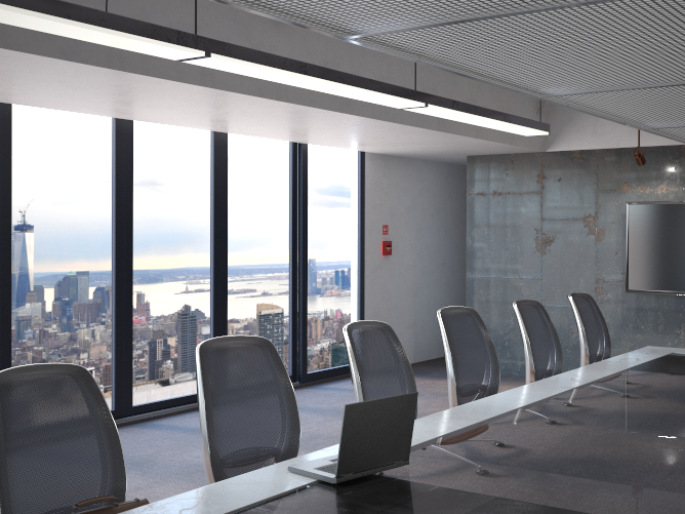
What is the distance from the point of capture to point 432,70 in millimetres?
8057

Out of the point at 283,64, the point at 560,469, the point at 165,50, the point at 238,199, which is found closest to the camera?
the point at 560,469

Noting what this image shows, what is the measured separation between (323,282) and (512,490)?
695 centimetres

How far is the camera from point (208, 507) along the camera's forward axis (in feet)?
9.47

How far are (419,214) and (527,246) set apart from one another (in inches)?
68.0

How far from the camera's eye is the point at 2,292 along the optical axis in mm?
6899

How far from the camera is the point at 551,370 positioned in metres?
6.10

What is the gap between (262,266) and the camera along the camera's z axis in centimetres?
921

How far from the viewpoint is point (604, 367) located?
19.0ft

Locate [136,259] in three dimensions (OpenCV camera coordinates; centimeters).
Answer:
(-176, 2, 793)

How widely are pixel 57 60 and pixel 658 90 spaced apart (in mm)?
3148

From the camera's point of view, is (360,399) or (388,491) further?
(360,399)

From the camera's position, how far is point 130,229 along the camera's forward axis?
7848mm

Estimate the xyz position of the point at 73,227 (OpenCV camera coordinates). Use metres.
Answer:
(-2.15, -0.24, 7.40)

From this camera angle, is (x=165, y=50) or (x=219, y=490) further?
(x=165, y=50)

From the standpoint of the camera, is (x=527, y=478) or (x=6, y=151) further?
(x=6, y=151)

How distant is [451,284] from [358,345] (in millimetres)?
7802

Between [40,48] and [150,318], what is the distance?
360 centimetres

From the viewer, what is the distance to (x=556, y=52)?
3.48m

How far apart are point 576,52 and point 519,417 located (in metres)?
1.74

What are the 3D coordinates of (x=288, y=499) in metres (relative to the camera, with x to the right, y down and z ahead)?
(-0.17, 0.78, 2.98)

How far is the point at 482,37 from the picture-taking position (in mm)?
3228

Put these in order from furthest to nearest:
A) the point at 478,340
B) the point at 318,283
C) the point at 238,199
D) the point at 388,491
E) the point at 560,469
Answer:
the point at 318,283
the point at 238,199
the point at 478,340
the point at 560,469
the point at 388,491
